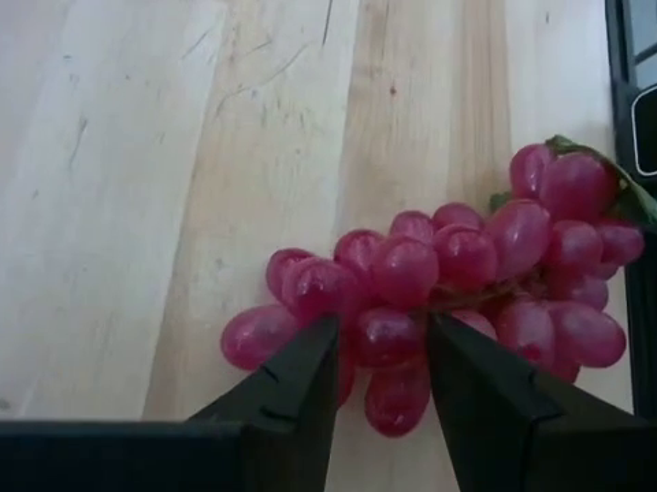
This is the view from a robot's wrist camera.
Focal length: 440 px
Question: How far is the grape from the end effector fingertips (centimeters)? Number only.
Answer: 0.5

